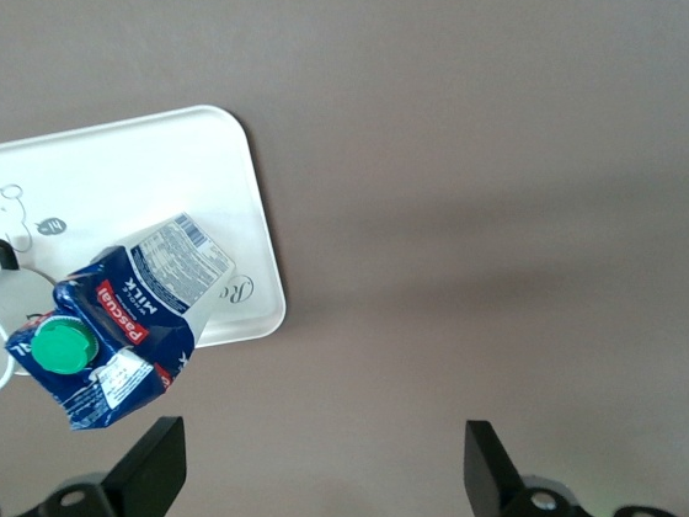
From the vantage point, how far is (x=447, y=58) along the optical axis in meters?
0.40

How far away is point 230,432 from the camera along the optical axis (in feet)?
1.70

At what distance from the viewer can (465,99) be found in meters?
0.41

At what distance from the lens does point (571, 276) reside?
454mm

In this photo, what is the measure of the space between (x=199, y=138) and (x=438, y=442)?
0.39m

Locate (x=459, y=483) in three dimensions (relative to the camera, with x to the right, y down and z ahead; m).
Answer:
(0.130, 0.254, 0.531)

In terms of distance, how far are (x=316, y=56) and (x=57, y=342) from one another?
11.44 inches

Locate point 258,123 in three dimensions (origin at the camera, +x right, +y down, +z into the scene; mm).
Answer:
(-75, -119, 421)

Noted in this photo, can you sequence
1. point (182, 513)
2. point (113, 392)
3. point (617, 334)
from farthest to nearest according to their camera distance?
point (182, 513) → point (617, 334) → point (113, 392)

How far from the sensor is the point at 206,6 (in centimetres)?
39.4

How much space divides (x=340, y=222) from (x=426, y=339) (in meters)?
0.15

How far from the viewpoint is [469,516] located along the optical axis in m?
0.55

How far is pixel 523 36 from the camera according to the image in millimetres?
392

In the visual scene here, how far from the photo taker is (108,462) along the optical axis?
1.759 feet

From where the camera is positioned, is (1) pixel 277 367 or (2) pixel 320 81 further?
(1) pixel 277 367

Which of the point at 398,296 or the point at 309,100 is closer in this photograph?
the point at 309,100

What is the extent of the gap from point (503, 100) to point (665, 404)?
368 millimetres

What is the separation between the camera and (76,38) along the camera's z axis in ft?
1.33

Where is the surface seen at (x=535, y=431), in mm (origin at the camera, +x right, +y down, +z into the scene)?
(208, 188, 508)

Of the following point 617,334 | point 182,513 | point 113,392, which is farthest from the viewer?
point 182,513

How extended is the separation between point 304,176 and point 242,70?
10.3cm

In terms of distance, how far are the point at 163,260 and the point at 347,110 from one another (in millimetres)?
199

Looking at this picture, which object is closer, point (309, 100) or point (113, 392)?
point (113, 392)
